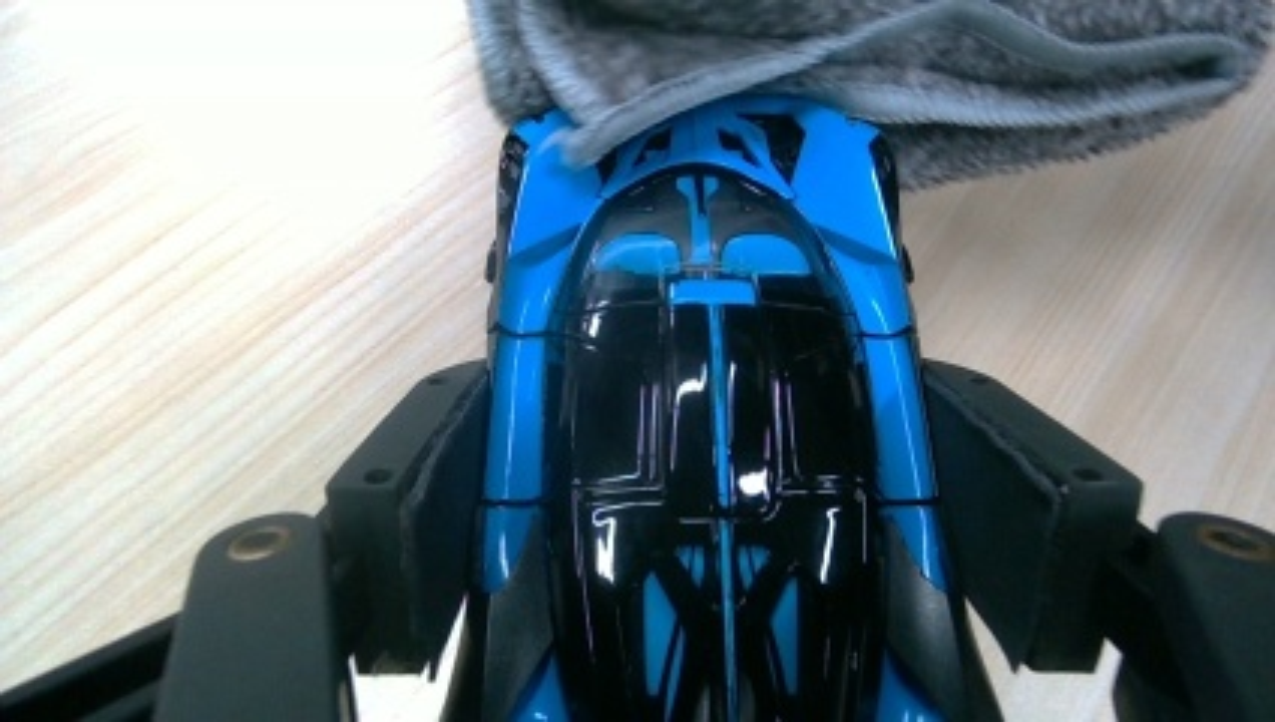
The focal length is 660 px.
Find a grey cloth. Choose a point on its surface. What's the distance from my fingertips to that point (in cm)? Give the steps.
Where the fingertips would meet: pixel (693, 404), depth: about 11.4 cm
Grey cloth: pixel (1014, 82), depth: about 12.3 cm
Ahead = object depth - fingertip depth = 12.3 - 11.4 = 0.9 cm
Right of the fingertips: about 6.2 cm
Down from the fingertips: about -6.0 cm
Distance = sqrt(ahead^2 + right^2 + down^2) = sqrt(0.9^2 + 6.2^2 + (-6.0)^2) = 8.7 cm
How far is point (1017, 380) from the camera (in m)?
0.179
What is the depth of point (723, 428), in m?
0.078
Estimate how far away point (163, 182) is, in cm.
20.1
